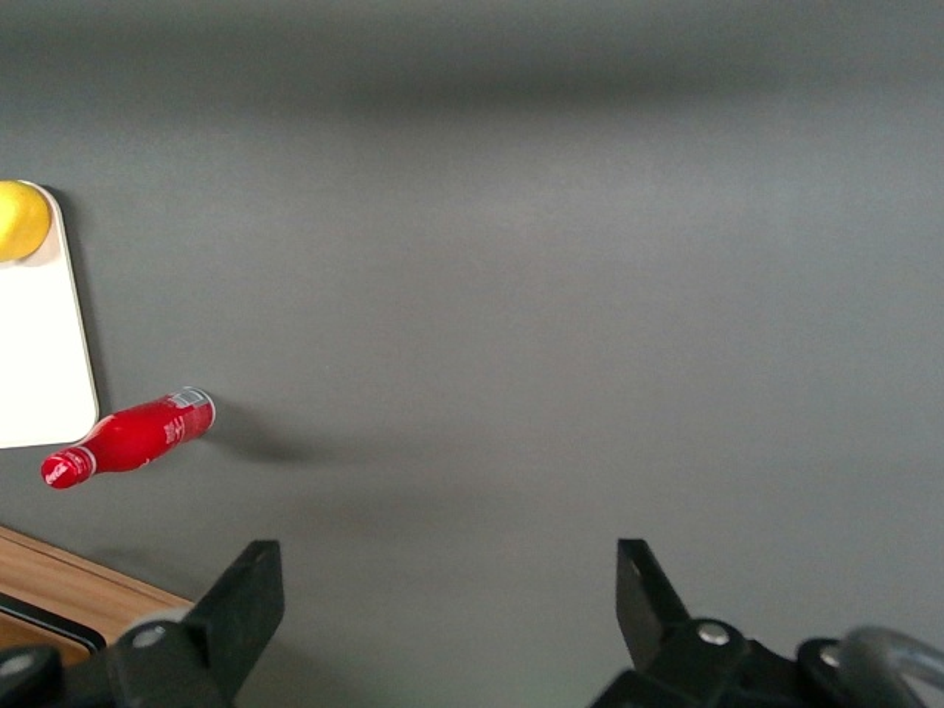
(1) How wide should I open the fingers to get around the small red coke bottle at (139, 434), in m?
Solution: 0.051 metres.
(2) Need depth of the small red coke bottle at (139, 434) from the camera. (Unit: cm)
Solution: 48.2 centimetres.
